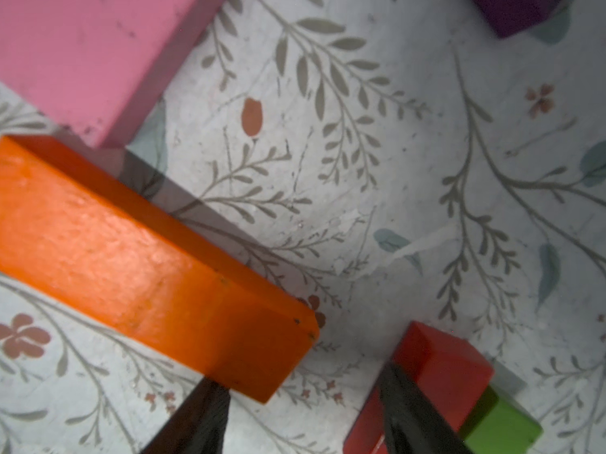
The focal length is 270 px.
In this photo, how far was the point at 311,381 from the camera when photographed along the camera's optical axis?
0.340 feet

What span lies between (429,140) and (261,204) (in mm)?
57

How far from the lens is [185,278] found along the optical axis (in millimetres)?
72

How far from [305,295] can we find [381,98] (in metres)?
0.064

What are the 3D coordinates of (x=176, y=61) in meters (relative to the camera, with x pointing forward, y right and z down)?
(0.068, -0.031, -0.038)

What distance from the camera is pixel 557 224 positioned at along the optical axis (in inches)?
3.93

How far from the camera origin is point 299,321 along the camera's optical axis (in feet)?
0.265

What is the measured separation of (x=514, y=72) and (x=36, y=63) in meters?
0.125

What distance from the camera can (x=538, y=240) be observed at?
100 millimetres

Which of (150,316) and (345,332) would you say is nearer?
(150,316)

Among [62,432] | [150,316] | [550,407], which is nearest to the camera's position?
[150,316]

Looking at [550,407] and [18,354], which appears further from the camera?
[550,407]

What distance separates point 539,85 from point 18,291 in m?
0.171

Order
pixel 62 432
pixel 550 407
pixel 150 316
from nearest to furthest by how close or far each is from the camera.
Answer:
pixel 150 316, pixel 62 432, pixel 550 407

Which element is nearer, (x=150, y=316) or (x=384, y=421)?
(x=150, y=316)

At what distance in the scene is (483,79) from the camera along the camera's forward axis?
0.271 feet

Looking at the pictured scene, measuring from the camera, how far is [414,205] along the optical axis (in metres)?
0.091

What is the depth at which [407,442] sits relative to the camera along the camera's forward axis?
80 mm

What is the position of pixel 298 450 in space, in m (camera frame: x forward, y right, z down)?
(0.111, -0.002, 0.085)

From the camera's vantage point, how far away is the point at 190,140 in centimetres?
7.7

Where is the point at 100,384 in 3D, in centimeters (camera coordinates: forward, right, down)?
(9.3, -6.8, 4.9)

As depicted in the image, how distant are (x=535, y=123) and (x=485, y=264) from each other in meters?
0.048

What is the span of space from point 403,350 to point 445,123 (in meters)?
0.076
